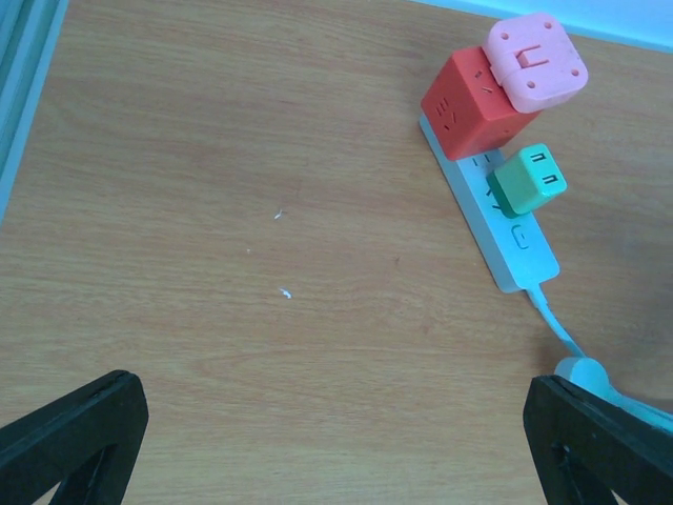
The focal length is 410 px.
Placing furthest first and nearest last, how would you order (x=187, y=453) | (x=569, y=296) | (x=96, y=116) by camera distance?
1. (x=569, y=296)
2. (x=96, y=116)
3. (x=187, y=453)

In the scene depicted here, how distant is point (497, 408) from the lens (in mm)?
310

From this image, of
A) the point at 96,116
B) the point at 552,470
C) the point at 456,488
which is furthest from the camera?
the point at 96,116

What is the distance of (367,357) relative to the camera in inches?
11.91

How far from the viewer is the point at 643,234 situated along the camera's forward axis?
1.251ft

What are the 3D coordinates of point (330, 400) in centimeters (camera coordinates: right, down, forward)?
(-0.2, 10.6, 28.9)

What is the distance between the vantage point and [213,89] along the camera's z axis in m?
0.342

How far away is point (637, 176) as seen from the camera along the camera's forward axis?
401 mm

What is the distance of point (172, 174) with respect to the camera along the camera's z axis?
314 mm

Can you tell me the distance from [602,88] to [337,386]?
16.00 inches

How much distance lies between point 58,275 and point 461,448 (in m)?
0.308

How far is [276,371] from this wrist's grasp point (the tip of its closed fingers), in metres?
0.203

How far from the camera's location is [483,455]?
0.298 m

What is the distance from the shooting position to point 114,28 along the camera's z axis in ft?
1.118

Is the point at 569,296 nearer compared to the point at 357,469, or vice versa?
the point at 357,469

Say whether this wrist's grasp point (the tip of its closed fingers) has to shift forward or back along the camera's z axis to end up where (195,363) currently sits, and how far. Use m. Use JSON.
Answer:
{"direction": "forward", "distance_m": 0.184}

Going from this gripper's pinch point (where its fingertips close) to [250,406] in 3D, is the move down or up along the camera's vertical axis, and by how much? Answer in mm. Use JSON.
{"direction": "down", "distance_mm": 73}

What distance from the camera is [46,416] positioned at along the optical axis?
7.0cm

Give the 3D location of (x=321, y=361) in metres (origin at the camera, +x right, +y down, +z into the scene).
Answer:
(-0.009, 0.080, 0.295)

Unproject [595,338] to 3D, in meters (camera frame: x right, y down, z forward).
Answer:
(0.220, 0.074, 0.341)

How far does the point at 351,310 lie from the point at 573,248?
211mm

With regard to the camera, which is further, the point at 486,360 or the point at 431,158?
the point at 431,158

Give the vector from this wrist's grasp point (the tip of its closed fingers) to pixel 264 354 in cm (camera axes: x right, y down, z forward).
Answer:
(-4.9, 4.0, 19.4)

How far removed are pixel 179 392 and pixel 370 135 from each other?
0.825 ft

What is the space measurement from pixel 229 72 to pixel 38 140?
156 mm

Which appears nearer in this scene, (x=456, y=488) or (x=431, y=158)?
(x=456, y=488)

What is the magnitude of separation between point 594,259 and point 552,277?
7.7 centimetres
